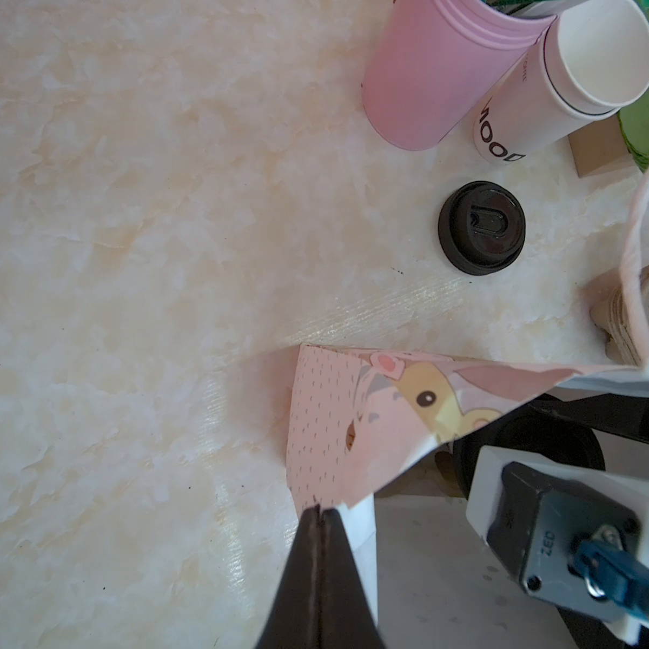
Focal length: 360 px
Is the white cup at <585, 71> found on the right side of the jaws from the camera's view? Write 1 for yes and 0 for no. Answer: 1
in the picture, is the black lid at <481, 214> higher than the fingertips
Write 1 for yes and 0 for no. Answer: 1.
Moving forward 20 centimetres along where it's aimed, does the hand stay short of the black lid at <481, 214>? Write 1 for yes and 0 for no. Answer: 1
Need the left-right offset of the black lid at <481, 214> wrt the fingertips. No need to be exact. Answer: 17 centimetres right.
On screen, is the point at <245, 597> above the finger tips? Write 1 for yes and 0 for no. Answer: 0.
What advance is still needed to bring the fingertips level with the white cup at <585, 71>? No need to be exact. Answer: 26 centimetres.
